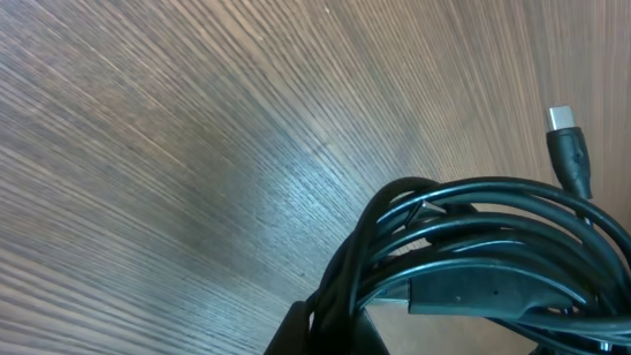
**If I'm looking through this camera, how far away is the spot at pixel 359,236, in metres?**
It's about 0.091 m away.

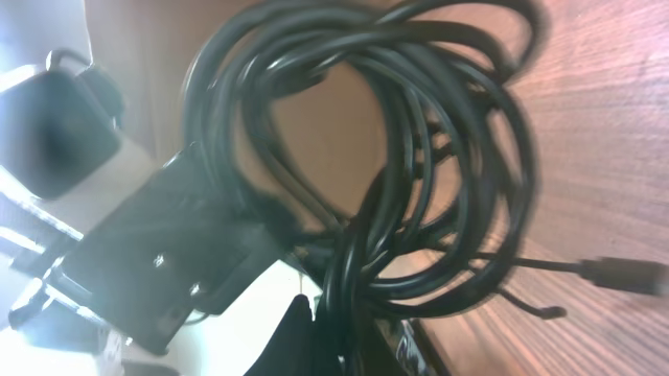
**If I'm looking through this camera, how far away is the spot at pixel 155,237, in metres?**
It's about 0.133 m away.

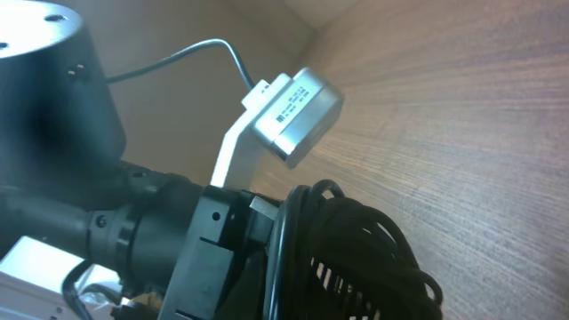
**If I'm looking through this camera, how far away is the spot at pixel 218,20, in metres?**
It's about 0.868 m away.

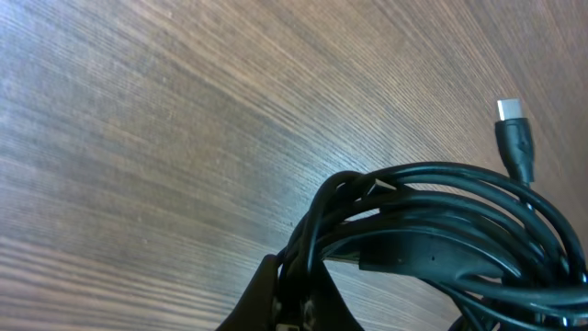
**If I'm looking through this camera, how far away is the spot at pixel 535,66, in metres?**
It's about 0.282 m away.

